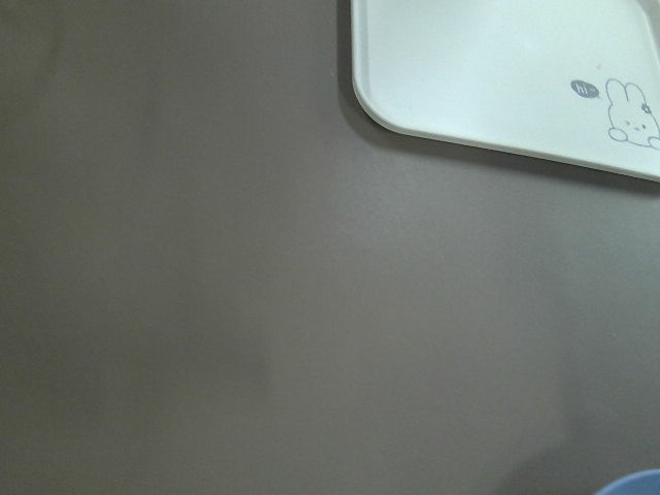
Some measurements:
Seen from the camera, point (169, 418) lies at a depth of 22.2 cm.
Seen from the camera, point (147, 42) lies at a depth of 28.4 cm.
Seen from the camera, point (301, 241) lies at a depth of 27.0 cm.
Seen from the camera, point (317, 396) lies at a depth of 24.4 cm.
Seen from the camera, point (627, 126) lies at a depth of 36.9 cm.
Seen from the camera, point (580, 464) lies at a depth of 27.5 cm.
